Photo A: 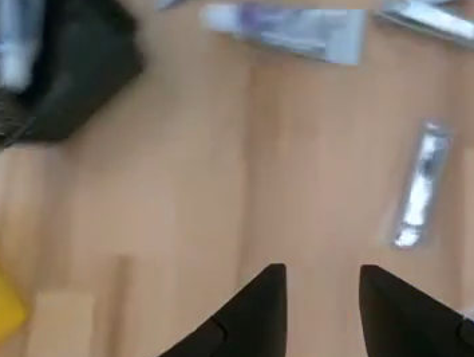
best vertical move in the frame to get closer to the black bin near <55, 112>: up
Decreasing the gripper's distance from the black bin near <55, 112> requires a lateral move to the left.
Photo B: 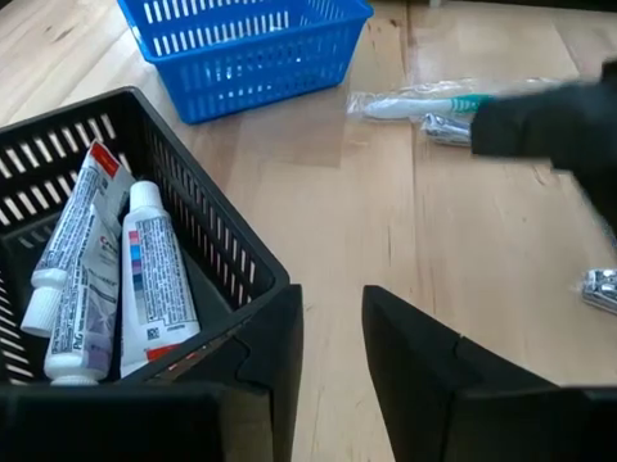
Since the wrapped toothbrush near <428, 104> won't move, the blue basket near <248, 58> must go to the right in the image to meet it.
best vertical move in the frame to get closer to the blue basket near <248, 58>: up
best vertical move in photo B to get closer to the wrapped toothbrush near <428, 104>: up
